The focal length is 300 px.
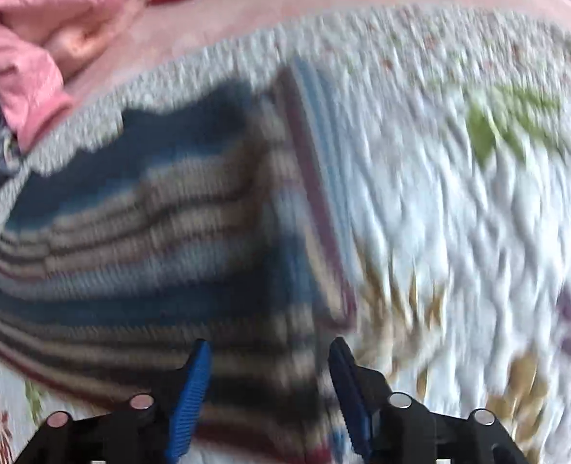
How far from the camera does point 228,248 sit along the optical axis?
166 mm

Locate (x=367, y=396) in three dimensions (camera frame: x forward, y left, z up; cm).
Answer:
(7.4, -2.4, -4.7)

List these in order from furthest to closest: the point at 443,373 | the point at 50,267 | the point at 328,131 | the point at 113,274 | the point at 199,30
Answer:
the point at 199,30, the point at 50,267, the point at 113,274, the point at 328,131, the point at 443,373

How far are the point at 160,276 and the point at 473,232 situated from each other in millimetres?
196

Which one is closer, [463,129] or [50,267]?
[463,129]

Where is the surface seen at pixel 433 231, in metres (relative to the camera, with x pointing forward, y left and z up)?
(0.156, -0.086, 0.003)

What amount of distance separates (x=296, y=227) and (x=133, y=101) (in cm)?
33.2

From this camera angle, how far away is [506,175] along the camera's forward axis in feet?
0.498

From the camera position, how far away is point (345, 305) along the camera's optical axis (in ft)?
0.433

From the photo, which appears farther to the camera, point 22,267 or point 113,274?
point 22,267

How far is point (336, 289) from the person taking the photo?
0.424ft

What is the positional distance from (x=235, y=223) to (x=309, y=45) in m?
0.218

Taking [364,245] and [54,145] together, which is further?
[54,145]

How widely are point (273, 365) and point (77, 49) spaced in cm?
74.8

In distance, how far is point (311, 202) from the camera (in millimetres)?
141

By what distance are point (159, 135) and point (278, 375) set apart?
21.7cm

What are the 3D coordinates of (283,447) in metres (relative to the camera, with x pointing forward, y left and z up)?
(0.127, 0.000, -0.113)

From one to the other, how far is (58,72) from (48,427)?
0.710m

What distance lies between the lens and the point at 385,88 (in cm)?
20.7

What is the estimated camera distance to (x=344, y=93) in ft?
0.715

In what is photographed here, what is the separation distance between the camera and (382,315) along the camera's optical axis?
0.149 meters

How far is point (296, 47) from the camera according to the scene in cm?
26.7

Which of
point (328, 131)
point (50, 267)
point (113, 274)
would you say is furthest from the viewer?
point (50, 267)
